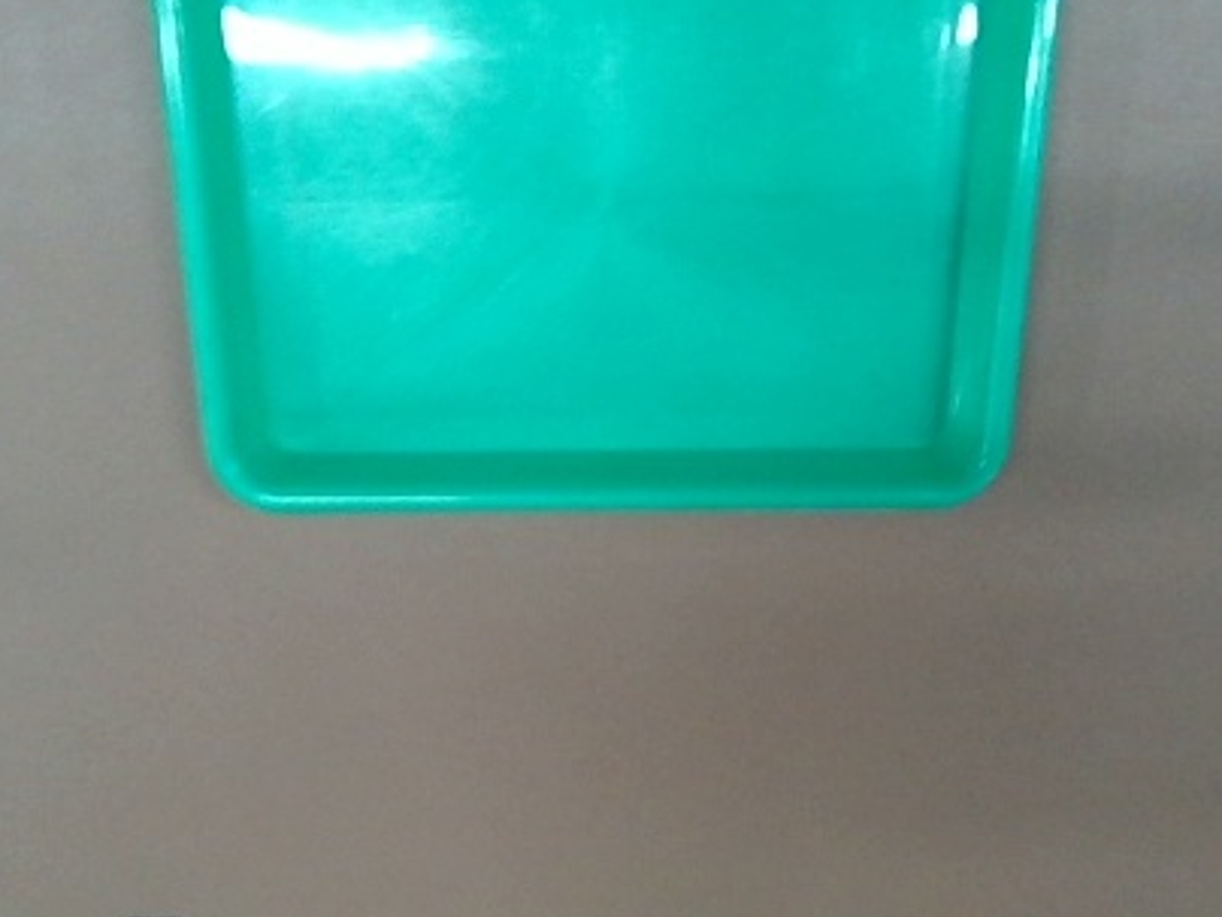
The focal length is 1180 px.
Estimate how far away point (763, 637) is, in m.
0.550
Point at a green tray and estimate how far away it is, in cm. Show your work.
Position in the image: (606, 164)
Opposite edges: (176, 172), (1039, 172)
Size in pixels = 1039 - 176 = 863 px
Physical size ~ 33.7 cm
Depth = focal length * physical size / size in pixels = 1180 * 33.7 / 863 = 46.1 cm
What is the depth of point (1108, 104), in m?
0.472
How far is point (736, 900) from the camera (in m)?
0.602
